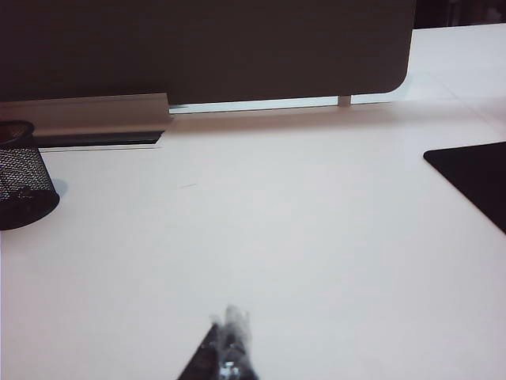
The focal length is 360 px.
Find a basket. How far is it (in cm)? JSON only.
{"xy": [23, 186], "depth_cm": 41.3}
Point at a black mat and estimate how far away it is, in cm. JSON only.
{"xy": [474, 178], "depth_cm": 42.1}
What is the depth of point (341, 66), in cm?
62.0
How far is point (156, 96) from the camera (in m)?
0.640
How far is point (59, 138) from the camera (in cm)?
64.4
